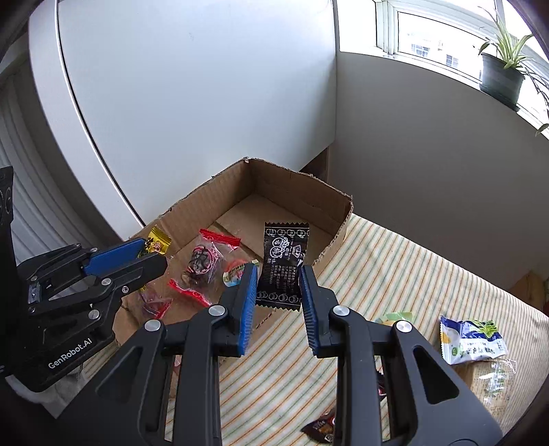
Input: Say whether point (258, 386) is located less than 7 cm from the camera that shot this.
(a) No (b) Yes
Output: (a)
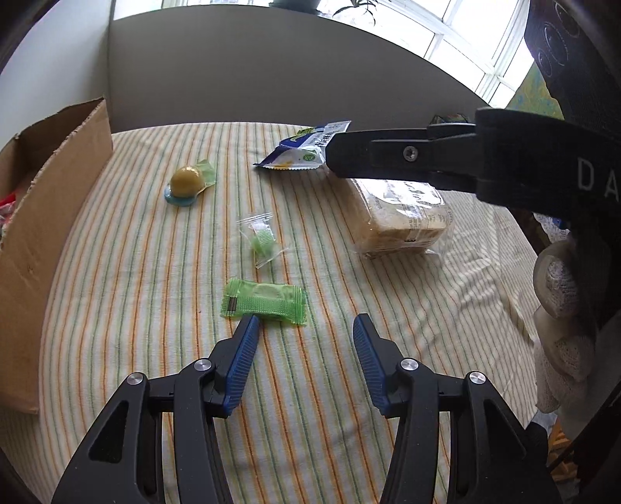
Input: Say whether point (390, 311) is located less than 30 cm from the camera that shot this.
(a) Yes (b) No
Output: (a)
